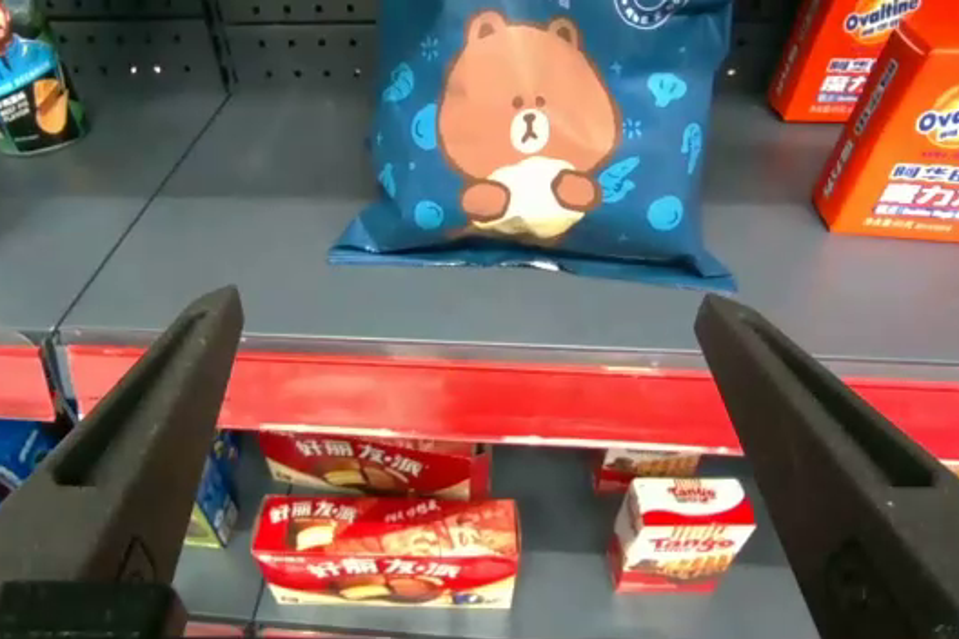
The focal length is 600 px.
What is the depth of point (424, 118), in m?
0.272
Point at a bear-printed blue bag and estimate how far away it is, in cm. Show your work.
Location: (540, 124)
Edges: (371, 145), (703, 145)
Span in pixels = 703 − 371 = 332 px
True span ≈ 15.7 cm
Distance from the camera = focal length × true span / span in pixels = 600 × 15.7 / 332 = 28.4 cm
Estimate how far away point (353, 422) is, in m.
0.288
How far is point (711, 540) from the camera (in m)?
0.510
